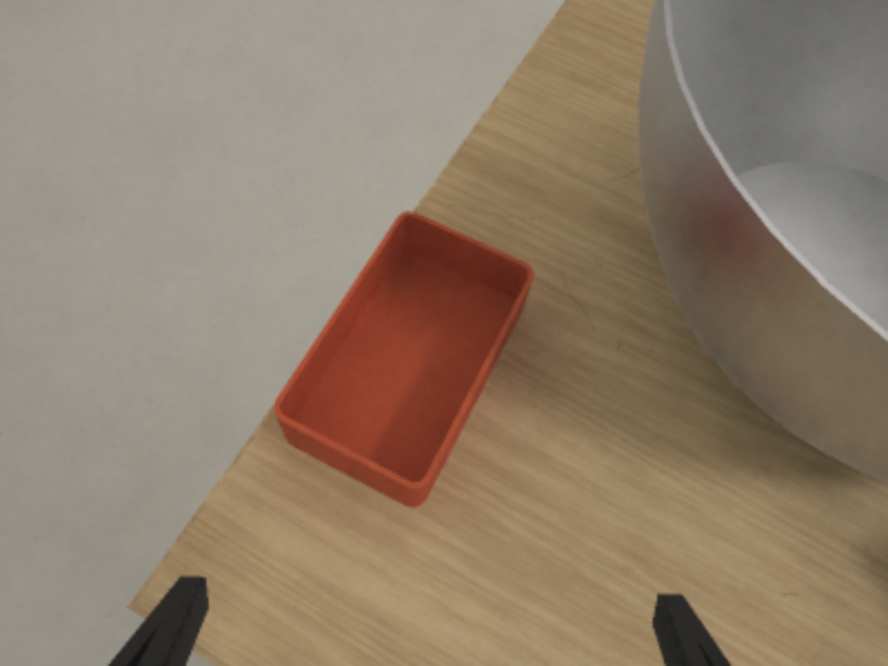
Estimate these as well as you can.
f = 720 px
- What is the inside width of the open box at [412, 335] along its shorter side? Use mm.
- 46 millimeters
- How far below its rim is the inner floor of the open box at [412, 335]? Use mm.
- 22 millimeters
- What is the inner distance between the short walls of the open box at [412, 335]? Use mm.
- 78 millimeters
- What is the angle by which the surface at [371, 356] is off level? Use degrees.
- 0 deg
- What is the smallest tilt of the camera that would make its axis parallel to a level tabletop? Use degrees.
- 64 deg
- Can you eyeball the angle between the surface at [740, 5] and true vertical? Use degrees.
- 21 deg
